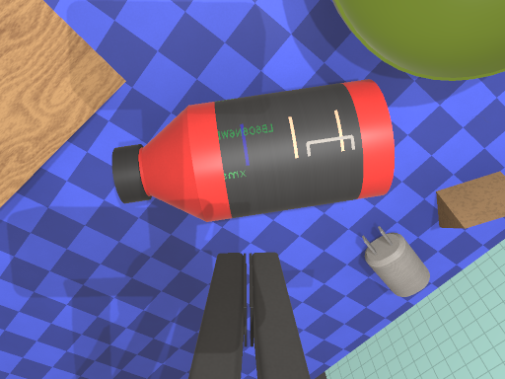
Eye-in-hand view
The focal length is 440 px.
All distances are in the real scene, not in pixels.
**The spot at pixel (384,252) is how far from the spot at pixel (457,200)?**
58 millimetres

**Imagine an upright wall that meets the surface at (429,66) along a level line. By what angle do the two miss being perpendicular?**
82 deg

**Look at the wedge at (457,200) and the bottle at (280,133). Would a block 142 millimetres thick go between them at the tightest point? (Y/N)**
N

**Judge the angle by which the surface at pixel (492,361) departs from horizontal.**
90 deg

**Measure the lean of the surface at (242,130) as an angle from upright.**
35 deg

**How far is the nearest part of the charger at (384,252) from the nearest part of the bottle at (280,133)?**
55 millimetres

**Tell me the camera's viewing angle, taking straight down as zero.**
35 deg

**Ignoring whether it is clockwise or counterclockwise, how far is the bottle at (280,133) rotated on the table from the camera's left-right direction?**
6 deg

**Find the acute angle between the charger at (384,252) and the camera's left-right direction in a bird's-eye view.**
53 deg

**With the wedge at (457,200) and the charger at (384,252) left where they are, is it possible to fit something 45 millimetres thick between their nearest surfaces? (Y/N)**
N

